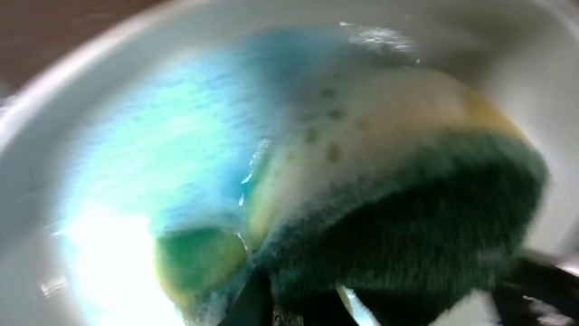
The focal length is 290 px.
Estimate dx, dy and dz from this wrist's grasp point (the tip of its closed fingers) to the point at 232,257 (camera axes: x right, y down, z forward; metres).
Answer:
(-0.019, -0.002, 0.004)

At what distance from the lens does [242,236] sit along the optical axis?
99mm

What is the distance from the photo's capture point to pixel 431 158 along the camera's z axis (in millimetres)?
87

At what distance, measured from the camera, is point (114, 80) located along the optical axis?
6.8 cm

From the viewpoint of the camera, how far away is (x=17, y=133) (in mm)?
63

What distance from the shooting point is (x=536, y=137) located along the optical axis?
11.1 centimetres

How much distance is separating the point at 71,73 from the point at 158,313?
0.087 meters

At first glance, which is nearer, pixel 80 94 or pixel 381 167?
pixel 80 94

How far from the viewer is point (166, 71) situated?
7.3cm

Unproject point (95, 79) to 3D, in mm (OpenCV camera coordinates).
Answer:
(-43, -19, 64)

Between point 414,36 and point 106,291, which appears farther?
point 106,291

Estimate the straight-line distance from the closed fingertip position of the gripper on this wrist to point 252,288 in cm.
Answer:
2.8

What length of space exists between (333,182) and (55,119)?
70 mm

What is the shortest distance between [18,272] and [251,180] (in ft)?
0.238

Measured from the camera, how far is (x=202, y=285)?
4.00 inches

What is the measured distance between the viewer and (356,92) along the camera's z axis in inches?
3.41

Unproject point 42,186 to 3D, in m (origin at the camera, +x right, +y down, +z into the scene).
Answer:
(-0.064, 0.006, 0.075)

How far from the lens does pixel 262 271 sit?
7.8 cm

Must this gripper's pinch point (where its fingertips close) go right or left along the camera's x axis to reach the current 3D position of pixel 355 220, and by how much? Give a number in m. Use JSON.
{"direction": "right", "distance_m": 0.019}

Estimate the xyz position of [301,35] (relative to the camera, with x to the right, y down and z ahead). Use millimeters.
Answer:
(3, -34, 78)

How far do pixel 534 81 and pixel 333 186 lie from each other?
79 mm

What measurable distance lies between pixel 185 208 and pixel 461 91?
9.7 cm

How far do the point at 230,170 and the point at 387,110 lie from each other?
0.167 ft

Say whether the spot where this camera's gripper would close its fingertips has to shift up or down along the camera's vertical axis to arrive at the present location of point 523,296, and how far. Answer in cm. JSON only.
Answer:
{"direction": "down", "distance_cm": 2.1}
